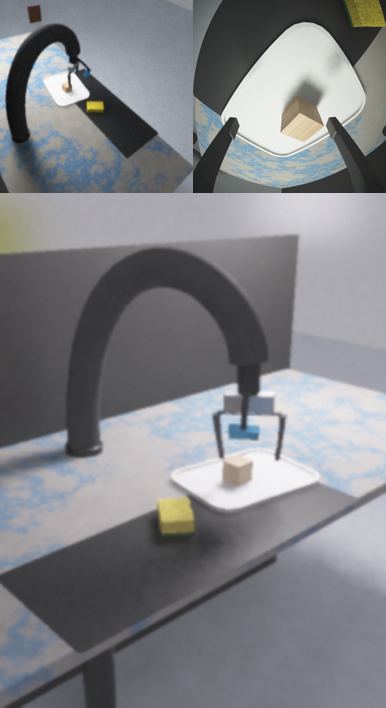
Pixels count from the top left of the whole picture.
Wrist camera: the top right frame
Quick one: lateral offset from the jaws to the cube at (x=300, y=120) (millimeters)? right 24 mm
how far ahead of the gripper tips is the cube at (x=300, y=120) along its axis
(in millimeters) approx. 18 mm
